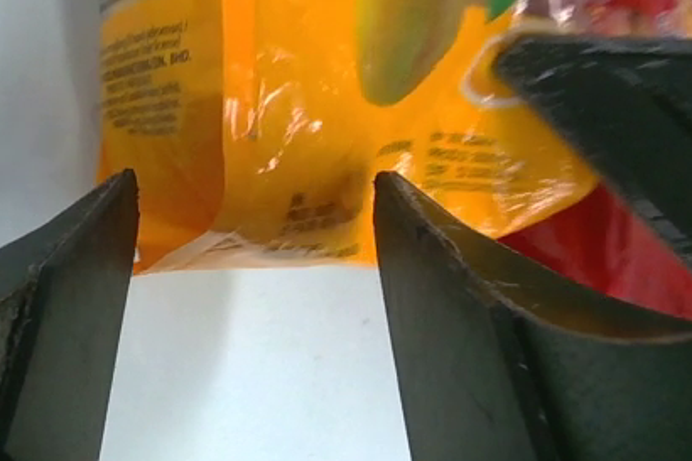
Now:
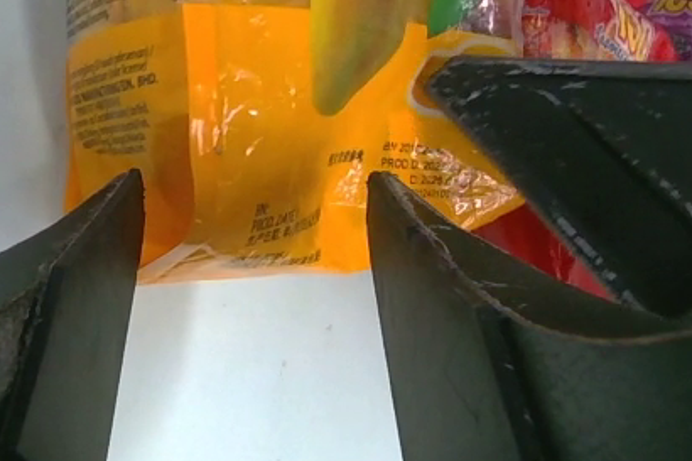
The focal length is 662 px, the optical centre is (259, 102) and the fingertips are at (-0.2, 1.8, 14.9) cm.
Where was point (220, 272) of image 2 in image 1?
[254, 262]
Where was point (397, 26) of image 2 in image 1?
[453, 7]
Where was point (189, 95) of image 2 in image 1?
[224, 74]
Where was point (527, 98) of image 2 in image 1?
[602, 78]
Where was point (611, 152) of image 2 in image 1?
out of view
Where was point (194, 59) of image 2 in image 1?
[231, 37]
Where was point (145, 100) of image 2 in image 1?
[178, 79]
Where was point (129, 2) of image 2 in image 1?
out of view
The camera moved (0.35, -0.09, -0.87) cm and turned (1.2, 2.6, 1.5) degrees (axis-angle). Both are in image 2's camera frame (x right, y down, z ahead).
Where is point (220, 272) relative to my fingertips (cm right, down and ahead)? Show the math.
Match in image 1: (254, 262)
Lens distortion: small
With the camera's turn undone = (254, 262) rotated by (-1.2, -2.6, -1.5) degrees = (228, 277)
Disparity in x = 228 - 220 = 8 px, too small to triangulate
Depth by eye ~ 14.7 cm
Right of the camera = (x - centre x) * depth / focal length = (220 - 259) * 14.7 / 662 = -0.9 cm
Down from the camera = (y - centre y) * depth / focal length = (272 - 102) * 14.7 / 662 = 3.8 cm
Offset = (right, down, depth) - fingertips = (-0.9, 3.8, 14.7) - (-0.2, 1.8, 14.9) = (-0.7, 2.0, -0.2) cm
Would the fingertips close on that exact spot? maybe
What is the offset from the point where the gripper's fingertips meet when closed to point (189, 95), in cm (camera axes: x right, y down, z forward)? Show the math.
Match in image 1: (224, 74)
Lens distortion: small
With the camera's turn undone = (224, 74) rotated by (-1.2, -2.6, -1.5) degrees = (193, 89)
Disparity in y = 89 - 95 = -6 px, too small to triangulate
Depth by eye ~ 12.9 cm
Right of the camera = (x - centre x) * depth / focal length = (189 - 259) * 12.9 / 662 = -1.4 cm
Down from the camera = (y - centre y) * depth / focal length = (95 - 102) * 12.9 / 662 = -0.1 cm
Offset = (right, down, depth) - fingertips = (-1.4, -0.1, 12.9) - (-0.2, 1.8, 14.9) = (-1.2, -1.9, -2.0) cm
Would the fingertips close on that exact spot? no
